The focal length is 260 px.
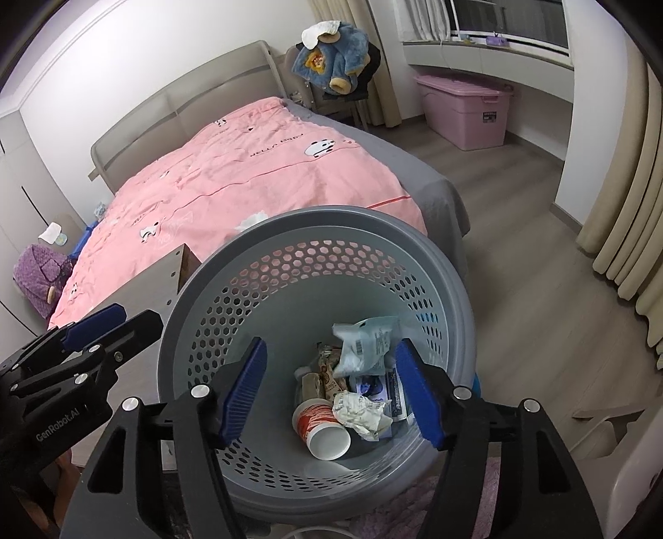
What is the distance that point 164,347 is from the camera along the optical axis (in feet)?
0.629

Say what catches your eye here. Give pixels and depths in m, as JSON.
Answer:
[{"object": "tissue packet", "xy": [365, 346], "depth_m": 0.306}]

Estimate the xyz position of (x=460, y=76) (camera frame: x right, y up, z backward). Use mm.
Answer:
(1000, 1561, -1311)

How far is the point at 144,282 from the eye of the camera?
31.5cm

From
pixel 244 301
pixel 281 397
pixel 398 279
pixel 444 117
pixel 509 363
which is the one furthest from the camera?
pixel 444 117

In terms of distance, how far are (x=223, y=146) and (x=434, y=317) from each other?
3.813 ft

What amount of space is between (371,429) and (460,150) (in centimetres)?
174.7

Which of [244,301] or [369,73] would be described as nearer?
[244,301]

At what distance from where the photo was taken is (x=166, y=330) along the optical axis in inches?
7.87

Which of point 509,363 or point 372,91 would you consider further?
point 372,91

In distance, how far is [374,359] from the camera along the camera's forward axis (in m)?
0.309

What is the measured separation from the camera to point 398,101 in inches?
65.84

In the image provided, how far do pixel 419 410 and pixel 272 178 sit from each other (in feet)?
1.845

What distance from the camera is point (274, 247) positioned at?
0.879 feet

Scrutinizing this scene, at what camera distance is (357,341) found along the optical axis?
0.308m

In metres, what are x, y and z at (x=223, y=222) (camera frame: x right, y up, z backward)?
(-0.220, 0.113, -0.474)

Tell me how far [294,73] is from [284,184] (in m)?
1.157

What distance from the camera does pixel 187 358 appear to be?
0.214 meters
